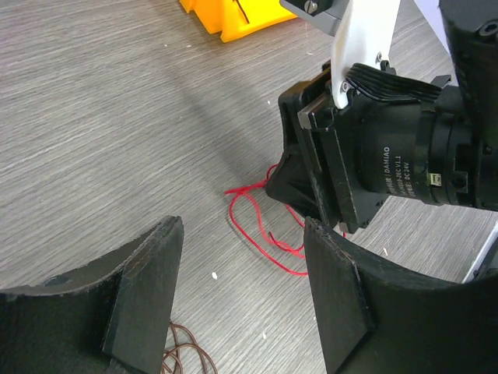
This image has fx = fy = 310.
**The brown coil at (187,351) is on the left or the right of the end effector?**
Left.

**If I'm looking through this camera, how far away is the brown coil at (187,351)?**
210 millimetres.

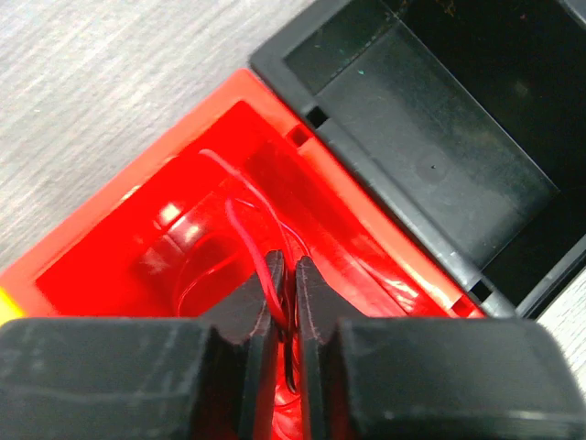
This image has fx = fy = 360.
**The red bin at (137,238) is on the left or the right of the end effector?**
Left.

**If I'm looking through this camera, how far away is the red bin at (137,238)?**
172 millimetres.

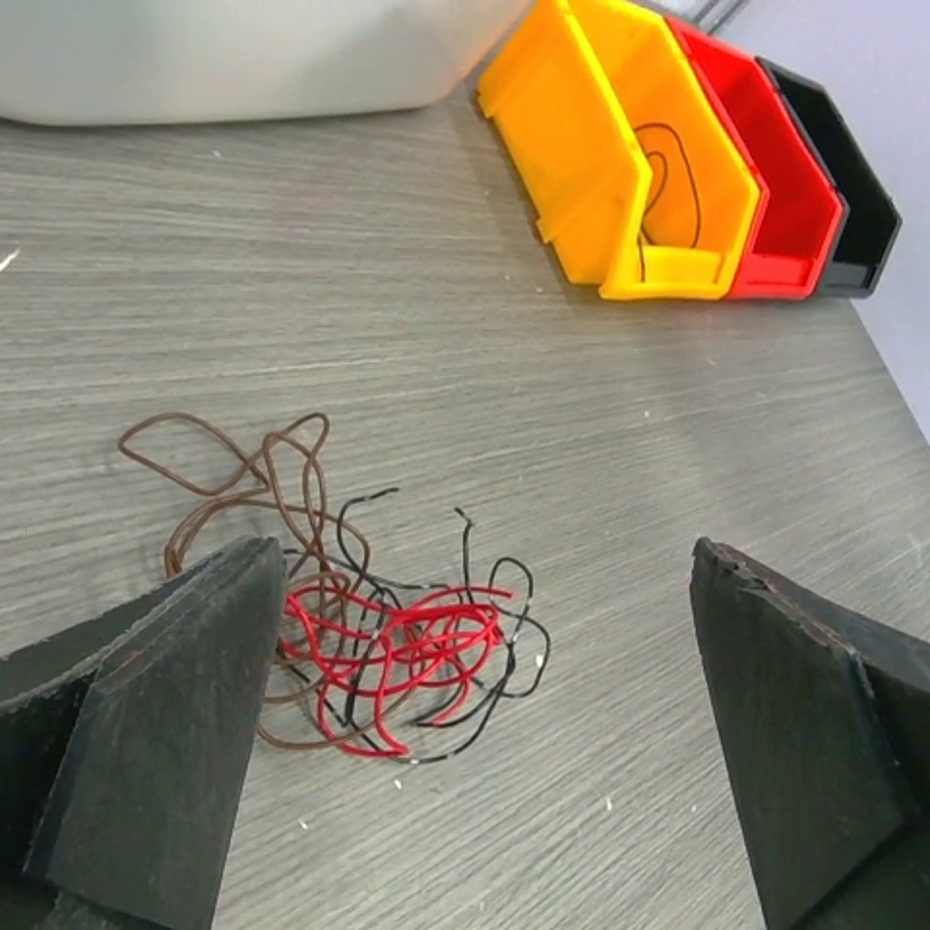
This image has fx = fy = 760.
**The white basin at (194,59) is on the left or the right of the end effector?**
Left.

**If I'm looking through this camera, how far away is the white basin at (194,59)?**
265 millimetres.

